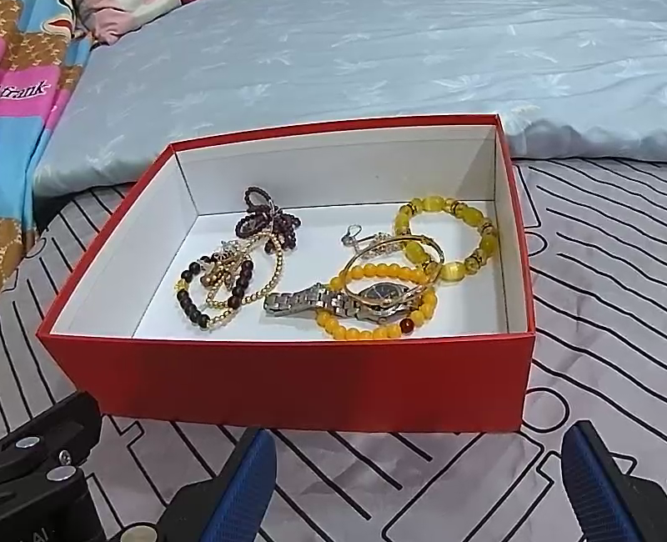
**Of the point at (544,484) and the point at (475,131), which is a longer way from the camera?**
the point at (475,131)

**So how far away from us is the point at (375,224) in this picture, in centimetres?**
approx. 34.0 centimetres

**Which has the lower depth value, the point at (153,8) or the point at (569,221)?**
the point at (569,221)

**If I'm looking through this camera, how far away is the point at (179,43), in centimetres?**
approx. 66.1 centimetres

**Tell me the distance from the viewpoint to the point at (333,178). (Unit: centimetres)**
approx. 35.1 centimetres

